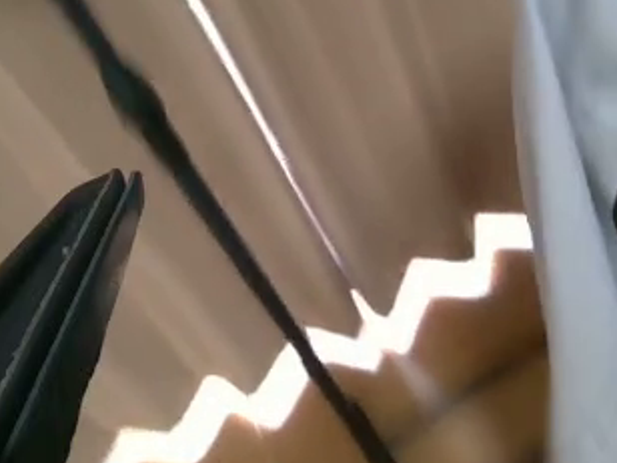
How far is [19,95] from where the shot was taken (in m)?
0.672

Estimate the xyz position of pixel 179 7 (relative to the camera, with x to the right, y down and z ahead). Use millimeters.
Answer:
(-130, -228, 656)

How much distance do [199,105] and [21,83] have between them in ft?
0.606

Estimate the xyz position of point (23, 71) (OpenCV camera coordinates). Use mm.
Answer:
(-290, -164, 665)

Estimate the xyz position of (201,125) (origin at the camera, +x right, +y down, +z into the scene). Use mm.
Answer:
(-124, -125, 760)

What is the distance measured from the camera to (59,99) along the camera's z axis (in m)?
0.702

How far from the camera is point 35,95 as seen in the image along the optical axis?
0.685 m

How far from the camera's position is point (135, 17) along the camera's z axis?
653mm

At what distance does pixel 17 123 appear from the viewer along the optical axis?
684 mm

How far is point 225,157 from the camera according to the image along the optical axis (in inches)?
31.52

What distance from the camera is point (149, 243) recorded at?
0.856 m

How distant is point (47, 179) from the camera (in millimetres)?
731

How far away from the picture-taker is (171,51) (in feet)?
2.257
